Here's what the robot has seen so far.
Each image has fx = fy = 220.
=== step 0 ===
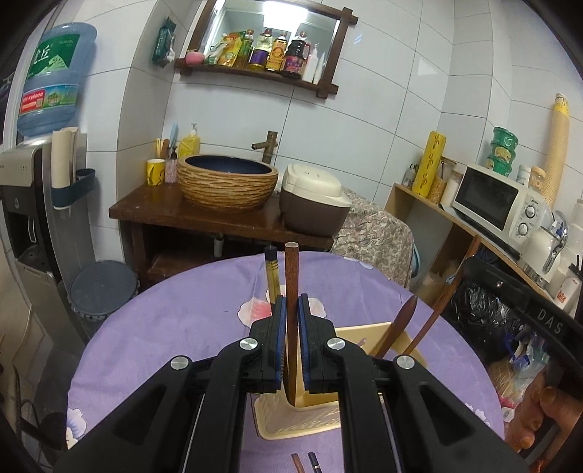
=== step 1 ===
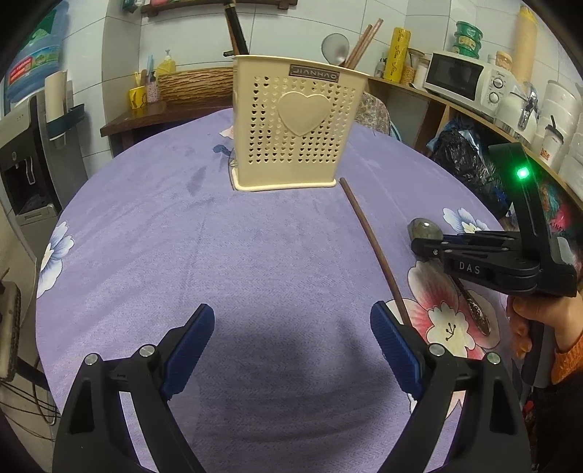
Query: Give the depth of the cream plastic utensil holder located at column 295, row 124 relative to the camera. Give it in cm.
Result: 20.8 centimetres.
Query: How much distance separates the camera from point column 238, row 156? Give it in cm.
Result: 22.3 centimetres.
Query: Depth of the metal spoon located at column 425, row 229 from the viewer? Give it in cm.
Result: 21.9 centimetres.
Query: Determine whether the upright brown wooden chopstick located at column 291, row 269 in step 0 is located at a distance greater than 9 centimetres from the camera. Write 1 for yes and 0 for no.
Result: 1
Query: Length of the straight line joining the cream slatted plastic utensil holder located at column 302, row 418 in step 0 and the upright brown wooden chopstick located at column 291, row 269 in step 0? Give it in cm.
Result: 12.7 centimetres.
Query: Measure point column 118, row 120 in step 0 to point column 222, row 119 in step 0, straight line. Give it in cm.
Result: 50.8 centimetres.
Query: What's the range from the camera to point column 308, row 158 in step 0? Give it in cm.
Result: 105.6 centimetres.
